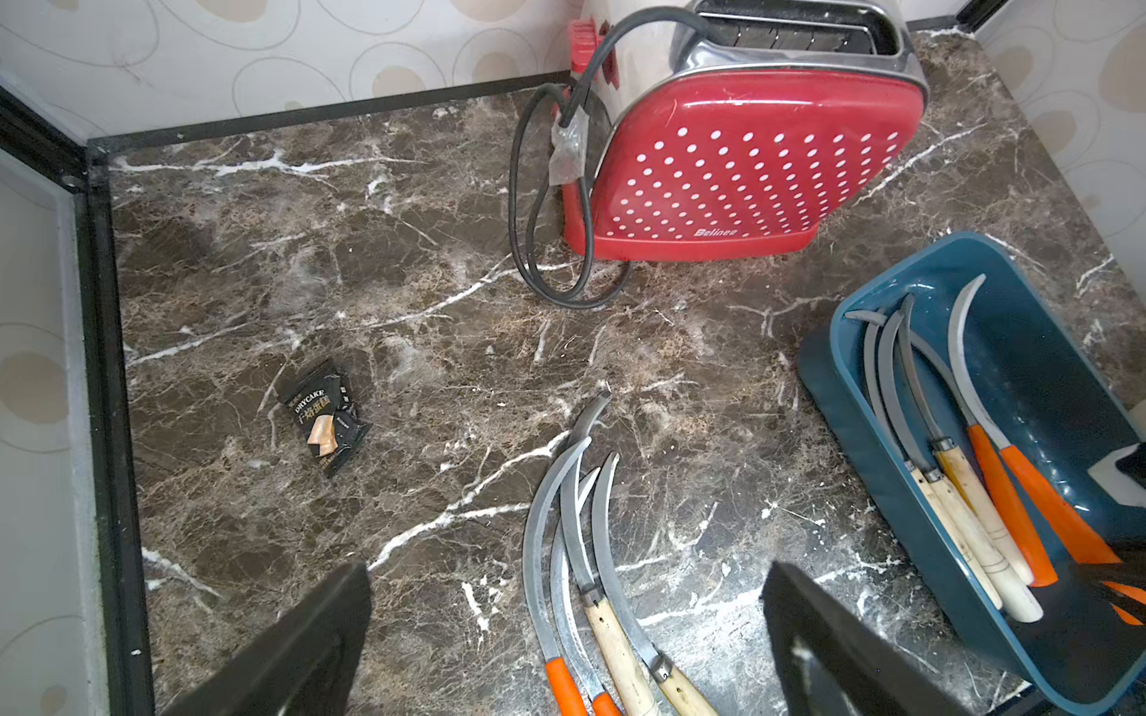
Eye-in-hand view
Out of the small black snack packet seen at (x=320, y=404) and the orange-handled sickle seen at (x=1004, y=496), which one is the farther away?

the orange-handled sickle

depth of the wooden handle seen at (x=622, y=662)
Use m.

0.313 m

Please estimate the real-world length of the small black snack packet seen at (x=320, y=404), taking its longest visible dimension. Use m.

0.078 m

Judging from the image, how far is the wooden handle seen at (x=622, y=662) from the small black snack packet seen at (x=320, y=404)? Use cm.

31.0 cm

